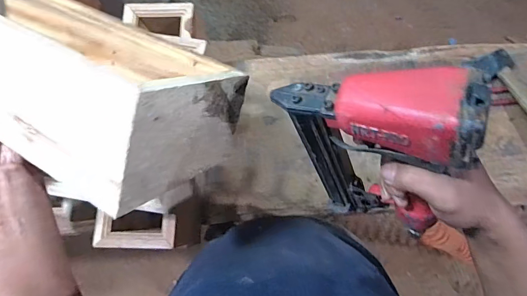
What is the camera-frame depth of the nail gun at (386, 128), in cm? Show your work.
Edges: (270, 98), (489, 98)
Real span across the view ≈ 20.9 cm
Span in pixels = 489 - 270 = 219 px
Focal length ≈ 370 px
Distance from the camera = focal length · real span / span in pixels = 370 · 20.9 / 219 = 35.3 cm
